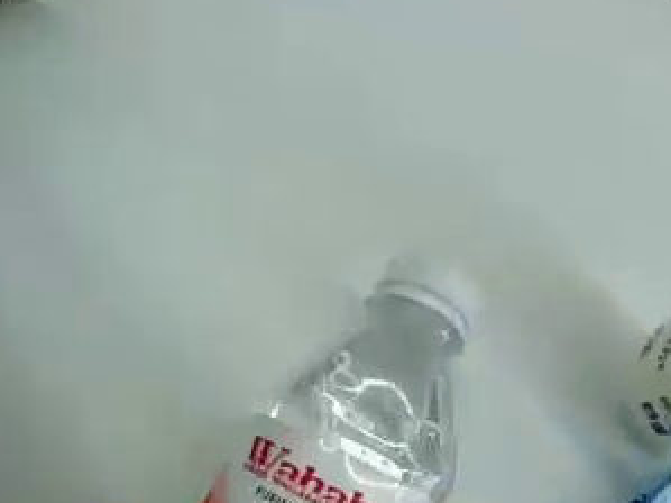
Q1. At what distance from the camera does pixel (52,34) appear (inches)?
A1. 9.3 inches.

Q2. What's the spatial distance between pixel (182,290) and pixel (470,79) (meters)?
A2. 0.200 meters.

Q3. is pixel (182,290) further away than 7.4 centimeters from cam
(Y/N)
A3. Y.

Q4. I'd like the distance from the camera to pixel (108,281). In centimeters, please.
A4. 16.1 centimeters.

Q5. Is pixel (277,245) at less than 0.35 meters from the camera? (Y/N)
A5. Y.

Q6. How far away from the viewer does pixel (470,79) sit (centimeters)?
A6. 25.7 centimeters.

